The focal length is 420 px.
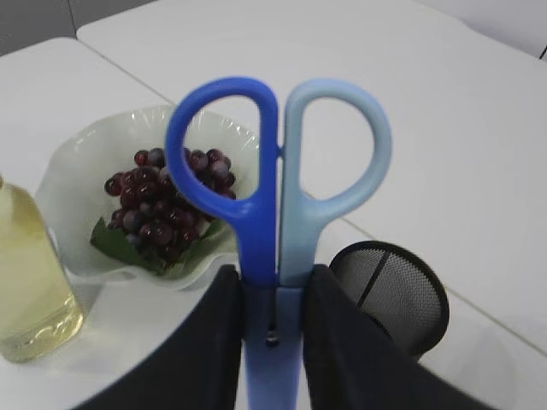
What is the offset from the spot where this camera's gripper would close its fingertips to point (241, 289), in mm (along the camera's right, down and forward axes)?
(-7, 0, -15)

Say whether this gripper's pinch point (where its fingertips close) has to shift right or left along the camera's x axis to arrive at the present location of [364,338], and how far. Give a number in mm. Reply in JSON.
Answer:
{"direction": "right", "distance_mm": 18}

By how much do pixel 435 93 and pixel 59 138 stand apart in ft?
1.723

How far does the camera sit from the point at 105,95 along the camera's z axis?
0.562m

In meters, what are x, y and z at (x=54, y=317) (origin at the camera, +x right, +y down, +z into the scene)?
(-0.170, 0.099, 0.325)

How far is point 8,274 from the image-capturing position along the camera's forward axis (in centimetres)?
26.7

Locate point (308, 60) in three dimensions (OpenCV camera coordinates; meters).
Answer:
(0.054, -0.205, 0.670)

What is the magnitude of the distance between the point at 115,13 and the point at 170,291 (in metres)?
0.944

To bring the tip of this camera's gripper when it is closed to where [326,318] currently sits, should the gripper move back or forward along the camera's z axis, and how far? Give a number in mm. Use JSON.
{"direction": "back", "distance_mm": 33}

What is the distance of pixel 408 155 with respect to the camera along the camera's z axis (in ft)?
1.766

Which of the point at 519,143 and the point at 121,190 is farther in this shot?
the point at 519,143

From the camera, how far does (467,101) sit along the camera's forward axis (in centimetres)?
63.6

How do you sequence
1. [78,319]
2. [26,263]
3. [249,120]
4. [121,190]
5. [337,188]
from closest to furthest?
[26,263] < [78,319] < [121,190] < [337,188] < [249,120]

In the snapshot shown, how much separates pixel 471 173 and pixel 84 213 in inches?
17.47

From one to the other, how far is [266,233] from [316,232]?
1.3 centimetres

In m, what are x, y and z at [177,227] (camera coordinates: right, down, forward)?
(-0.084, 0.034, 0.361)

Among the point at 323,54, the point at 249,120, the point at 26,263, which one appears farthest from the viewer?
the point at 323,54

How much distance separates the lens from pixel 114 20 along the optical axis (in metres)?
0.694

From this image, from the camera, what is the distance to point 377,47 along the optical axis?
28.37 inches

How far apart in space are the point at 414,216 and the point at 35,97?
49.4 centimetres

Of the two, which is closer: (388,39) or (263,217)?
(263,217)

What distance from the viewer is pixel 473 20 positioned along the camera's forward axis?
0.822 m

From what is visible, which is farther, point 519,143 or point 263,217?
point 519,143

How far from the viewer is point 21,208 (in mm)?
255

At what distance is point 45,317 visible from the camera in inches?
12.57

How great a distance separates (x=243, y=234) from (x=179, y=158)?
0.024 meters

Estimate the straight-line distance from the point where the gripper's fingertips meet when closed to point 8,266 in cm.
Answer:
21.9
